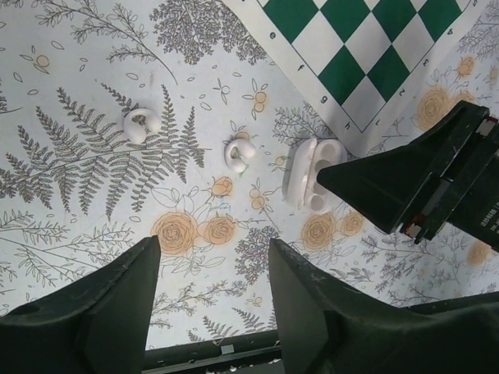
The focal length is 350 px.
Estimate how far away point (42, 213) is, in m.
0.259
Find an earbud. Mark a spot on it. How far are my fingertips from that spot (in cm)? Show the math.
Where the fingertips would meet: pixel (212, 245), depth ≈ 14.9 cm
Earbud: pixel (135, 131), depth ≈ 25.3 cm
Forward = object depth − fingertip depth = 25.3 − 14.9 = 10.4 cm
Right of the fingertips ≈ -5.7 cm
Down from the fingertips ≈ -6.8 cm
Straight-line distance = √(forward² + right² + down²) = √(10.4² + (-5.7)² + (-6.8)²) = 13.7 cm
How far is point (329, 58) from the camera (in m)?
0.302
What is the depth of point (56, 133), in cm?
24.7
